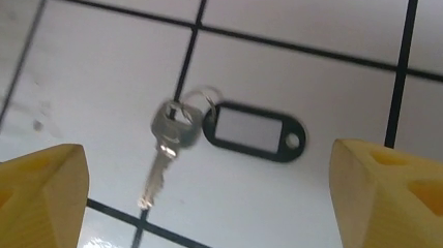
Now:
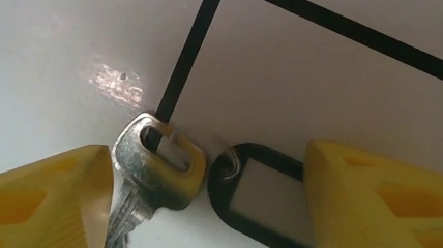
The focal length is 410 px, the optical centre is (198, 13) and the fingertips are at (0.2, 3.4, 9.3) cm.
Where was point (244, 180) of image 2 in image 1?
[221, 119]
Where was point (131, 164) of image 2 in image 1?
[161, 130]
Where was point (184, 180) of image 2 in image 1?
[191, 130]
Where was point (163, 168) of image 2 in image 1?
[179, 127]
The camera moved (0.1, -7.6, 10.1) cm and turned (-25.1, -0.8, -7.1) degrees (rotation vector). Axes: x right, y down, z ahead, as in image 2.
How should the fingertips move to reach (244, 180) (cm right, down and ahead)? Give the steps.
Same point in image 1: (221, 119)
Lens distortion: small
Without the rotation = (221, 119) rotated by (25.1, 0.8, 7.1) degrees = (225, -61)
Parallax in y = -61 - 180 = -241 px
Pixels from centre = -61 - 13 = -74 px
Depth = (focal length * move down - pixels from centre * move ahead) / parallax = (410 * (-7.6) - (-74) * 10.1) / (-241) = (-3116 - (-747.4)) / (-241) = -2368.6 / (-241) = 9.8 cm
Right of the camera = (x - centre x) * depth / focal length = (244 - 198) * 9.8 / 410 = 1.1 cm
Down from the camera = (y - centre y) * depth / focal length = (180 - 13) * 9.8 / 410 = 4.0 cm
Offset = (right, down, depth) - fingertips = (1.1, 4.0, 9.8) - (0.2, 3.4, 9.3) = (0.9, 0.6, 0.5) cm
If I closed now, would that point be between the fingertips? yes
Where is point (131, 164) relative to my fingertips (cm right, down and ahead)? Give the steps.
Same point in image 1: (161, 130)
Lens distortion: small
Without the rotation = (161, 130) rotated by (25.1, 0.8, 7.1) degrees = (165, -58)
Parallax in y = -58 - 164 = -222 px
Pixels from centre = -58 - 13 = -71 px
Depth = (focal length * move down - pixels from centre * move ahead) / parallax = (410 * (-7.6) - (-71) * 10.1) / (-222) = (-3116 - (-717.1)) / (-222) = -2398.9 / (-222) = 10.8 cm
Right of the camera = (x - centre x) * depth / focal length = (131 - 198) * 10.8 / 410 = -1.8 cm
Down from the camera = (y - centre y) * depth / focal length = (164 - 13) * 10.8 / 410 = 4.0 cm
Offset = (right, down, depth) - fingertips = (-1.8, 4.0, 10.8) - (0.2, 3.4, 9.3) = (-2.0, 0.6, 1.5) cm
If I closed now, would that point be between the fingertips? maybe
